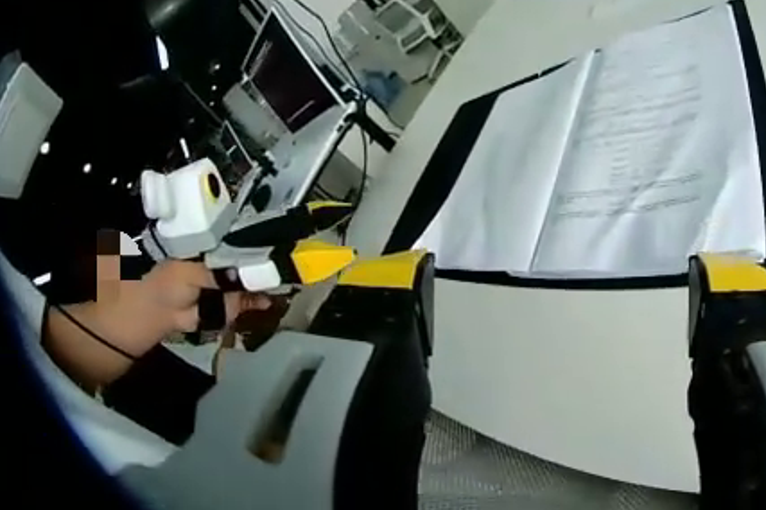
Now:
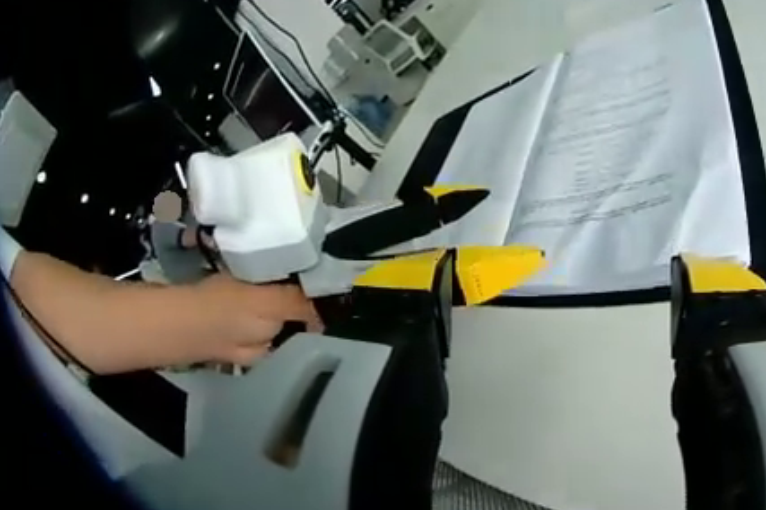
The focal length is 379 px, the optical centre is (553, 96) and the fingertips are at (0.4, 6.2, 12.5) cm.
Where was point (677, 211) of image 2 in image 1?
[705, 208]
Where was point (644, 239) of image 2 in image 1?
[678, 232]
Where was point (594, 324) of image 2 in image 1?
[628, 305]
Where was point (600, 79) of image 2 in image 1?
[633, 81]
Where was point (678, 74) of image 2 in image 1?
[708, 81]
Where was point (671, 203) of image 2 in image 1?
[700, 201]
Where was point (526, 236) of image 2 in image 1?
[564, 224]
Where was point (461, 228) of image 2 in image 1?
[495, 217]
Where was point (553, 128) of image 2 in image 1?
[588, 124]
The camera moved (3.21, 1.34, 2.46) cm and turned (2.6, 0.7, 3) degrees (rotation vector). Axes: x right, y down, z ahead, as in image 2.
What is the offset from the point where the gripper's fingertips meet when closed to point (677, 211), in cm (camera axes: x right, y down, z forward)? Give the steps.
Same point in image 1: (705, 208)
Lens distortion: too large to triangulate
Depth ≈ 20.6 cm
Right of the camera ≈ 7.2 cm
Down from the camera ≈ 6.7 cm
Offset = (right, down, depth) - fingertips = (7.2, 6.7, 20.6) - (0.4, 6.2, 12.5) = (6.8, 0.5, 8.1) cm
Between the fingers? no
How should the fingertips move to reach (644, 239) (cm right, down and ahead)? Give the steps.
Same point in image 1: (678, 232)
Lens distortion: too large to triangulate
Depth ≈ 20.7 cm
Right of the camera ≈ 5.4 cm
Down from the camera ≈ 8.4 cm
Offset = (right, down, depth) - fingertips = (5.4, 8.4, 20.7) - (0.4, 6.2, 12.5) = (5.0, 2.2, 8.2) cm
Between the fingers? no
